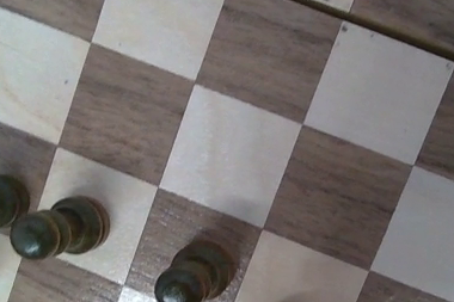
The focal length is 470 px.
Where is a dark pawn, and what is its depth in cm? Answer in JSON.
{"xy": [75, 225], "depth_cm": 11.7}
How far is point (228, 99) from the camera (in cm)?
12.3
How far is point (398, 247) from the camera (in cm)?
12.3
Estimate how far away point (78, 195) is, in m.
0.130
